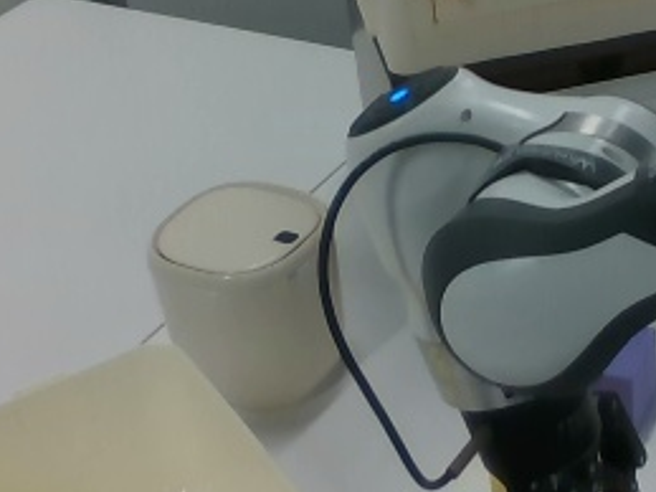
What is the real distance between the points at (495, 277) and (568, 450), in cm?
21.0
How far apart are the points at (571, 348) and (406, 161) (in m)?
0.149
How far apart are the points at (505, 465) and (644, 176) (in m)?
0.266
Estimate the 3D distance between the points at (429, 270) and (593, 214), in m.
0.093
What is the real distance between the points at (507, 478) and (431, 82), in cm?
23.6
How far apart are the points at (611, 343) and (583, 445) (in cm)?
19.0
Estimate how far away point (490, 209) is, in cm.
70.6
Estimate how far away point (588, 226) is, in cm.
67.0
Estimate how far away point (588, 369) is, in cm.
70.6
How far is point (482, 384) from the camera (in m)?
0.836
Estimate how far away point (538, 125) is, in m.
0.774
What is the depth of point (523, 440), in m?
0.856
